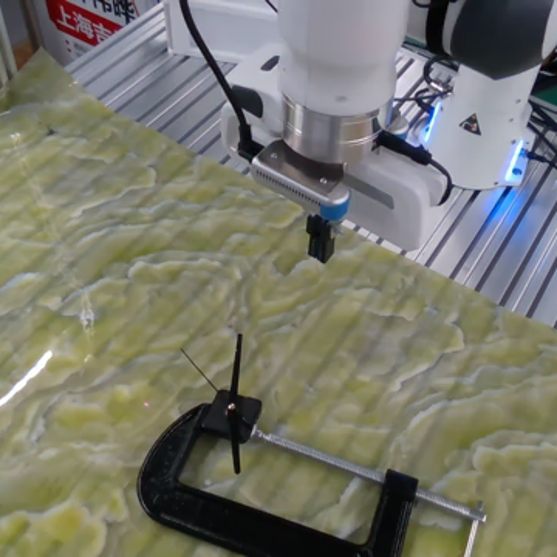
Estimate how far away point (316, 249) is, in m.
0.67
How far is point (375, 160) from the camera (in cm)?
54.3
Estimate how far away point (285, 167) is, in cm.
59.1
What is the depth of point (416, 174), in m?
0.53
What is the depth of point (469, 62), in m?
0.51
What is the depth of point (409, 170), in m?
0.54
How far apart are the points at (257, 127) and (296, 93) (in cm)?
8.2
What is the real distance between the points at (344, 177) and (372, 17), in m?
0.16
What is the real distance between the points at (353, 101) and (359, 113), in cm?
1.3
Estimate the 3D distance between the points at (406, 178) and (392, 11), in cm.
13.5
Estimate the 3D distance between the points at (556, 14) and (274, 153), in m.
0.25
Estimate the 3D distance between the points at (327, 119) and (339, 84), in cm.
3.0
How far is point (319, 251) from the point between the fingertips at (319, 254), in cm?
2.1
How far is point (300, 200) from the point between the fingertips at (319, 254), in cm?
7.8
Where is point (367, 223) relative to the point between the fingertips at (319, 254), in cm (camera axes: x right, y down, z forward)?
4.6, -2.2, -10.3
